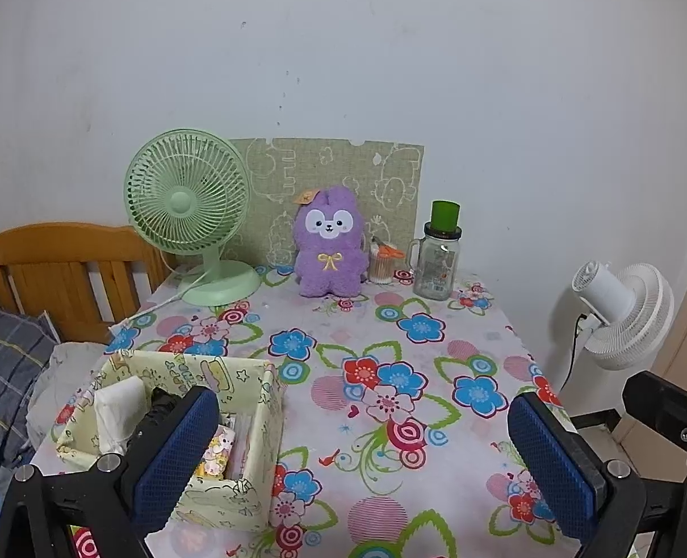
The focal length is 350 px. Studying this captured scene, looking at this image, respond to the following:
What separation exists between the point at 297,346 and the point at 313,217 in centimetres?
26.5

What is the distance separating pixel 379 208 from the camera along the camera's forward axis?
743 mm

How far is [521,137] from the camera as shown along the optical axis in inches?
26.03

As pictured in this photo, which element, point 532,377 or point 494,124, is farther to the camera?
point 494,124

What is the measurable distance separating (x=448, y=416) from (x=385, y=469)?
11.7 cm

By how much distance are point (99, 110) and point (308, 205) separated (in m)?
0.58

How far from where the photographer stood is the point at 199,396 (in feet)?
0.34

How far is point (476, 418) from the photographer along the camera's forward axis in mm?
398

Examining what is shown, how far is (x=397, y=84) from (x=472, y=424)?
2.051 feet

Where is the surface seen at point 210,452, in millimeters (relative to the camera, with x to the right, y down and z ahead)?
(-125, 158, 278)

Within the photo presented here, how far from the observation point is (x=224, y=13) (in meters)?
0.54

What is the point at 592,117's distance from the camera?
0.62 meters

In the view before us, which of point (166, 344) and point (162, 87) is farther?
point (162, 87)

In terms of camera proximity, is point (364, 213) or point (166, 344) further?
point (364, 213)

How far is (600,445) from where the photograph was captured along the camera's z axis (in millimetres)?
1061

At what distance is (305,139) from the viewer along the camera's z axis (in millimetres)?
677

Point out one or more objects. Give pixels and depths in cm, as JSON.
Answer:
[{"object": "green lid", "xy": [445, 216], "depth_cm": 61.1}, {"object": "white floor fan", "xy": [624, 313], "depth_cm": 62.7}, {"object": "pale yellow printed box", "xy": [238, 438], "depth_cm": 31.5}, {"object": "small cotton-swab jar", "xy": [384, 265], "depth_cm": 71.0}, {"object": "purple plush rabbit", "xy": [329, 248], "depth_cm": 65.0}, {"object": "green desk fan", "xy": [187, 217], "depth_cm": 50.6}]

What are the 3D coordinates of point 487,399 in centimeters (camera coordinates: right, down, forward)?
(19.6, 16.5, 42.8)
